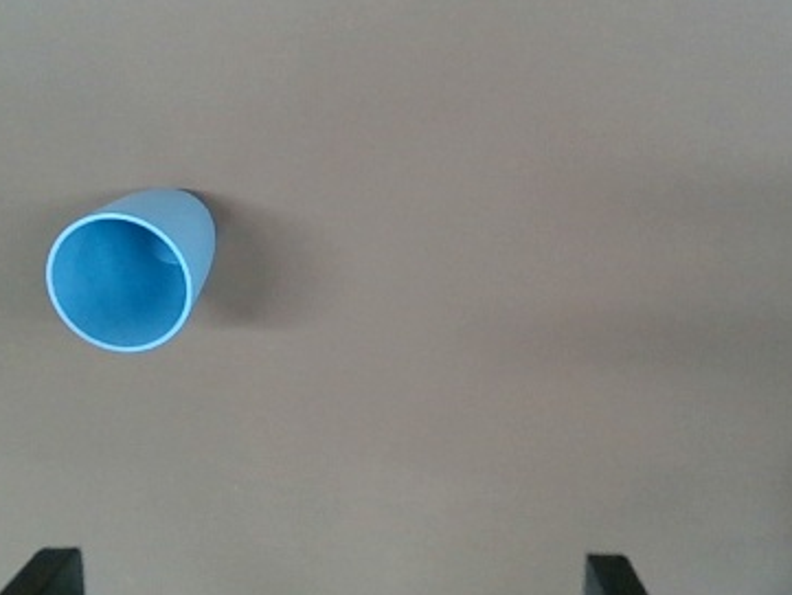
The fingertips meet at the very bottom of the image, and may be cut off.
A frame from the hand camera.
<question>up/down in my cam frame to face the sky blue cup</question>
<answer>Up.</answer>
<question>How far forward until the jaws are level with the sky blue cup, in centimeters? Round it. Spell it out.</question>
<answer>Thirty-six centimetres.</answer>
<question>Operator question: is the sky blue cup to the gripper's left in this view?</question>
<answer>Yes.</answer>
